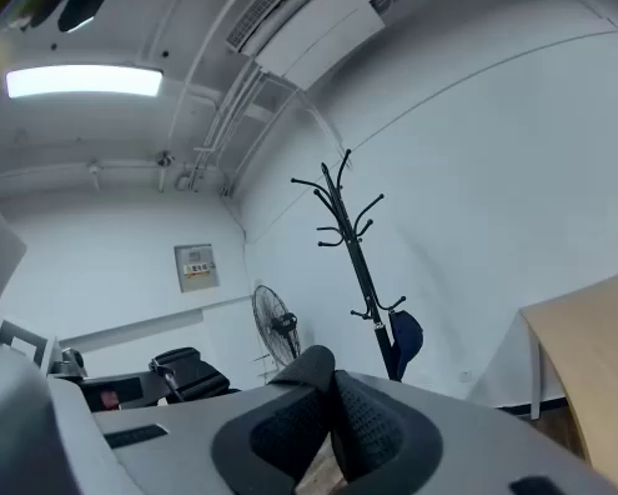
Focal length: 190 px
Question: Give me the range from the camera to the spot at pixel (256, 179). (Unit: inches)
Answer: The camera is 98.5 inches from the spot at pixel (256, 179).

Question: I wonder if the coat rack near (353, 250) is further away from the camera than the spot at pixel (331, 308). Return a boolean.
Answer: False

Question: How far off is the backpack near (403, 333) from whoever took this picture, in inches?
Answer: It's about 26.3 inches away.

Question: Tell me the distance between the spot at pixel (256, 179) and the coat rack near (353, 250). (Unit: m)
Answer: The distance is about 2.122 metres.

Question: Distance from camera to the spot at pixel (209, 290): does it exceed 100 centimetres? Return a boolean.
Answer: True

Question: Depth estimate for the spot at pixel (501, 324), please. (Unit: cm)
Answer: 73.4 centimetres or so.

